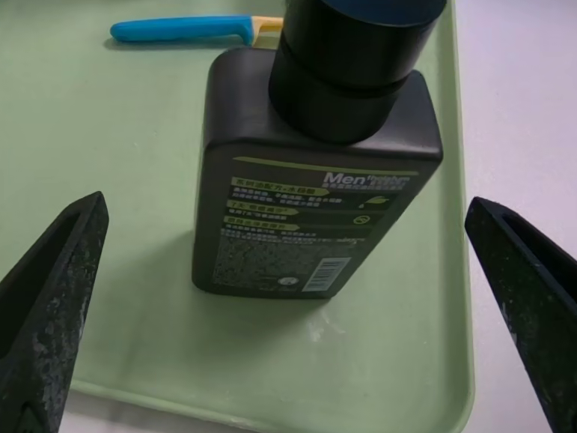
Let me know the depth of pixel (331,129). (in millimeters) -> 117 mm.
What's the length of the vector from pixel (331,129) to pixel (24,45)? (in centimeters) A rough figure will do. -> About 21 cm.
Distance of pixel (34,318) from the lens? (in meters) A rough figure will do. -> Its depth is about 0.08 m.
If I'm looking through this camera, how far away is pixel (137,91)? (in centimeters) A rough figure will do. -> Roughly 25 cm.
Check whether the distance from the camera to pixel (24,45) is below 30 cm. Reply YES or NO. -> YES
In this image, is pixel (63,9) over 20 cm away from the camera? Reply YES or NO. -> YES
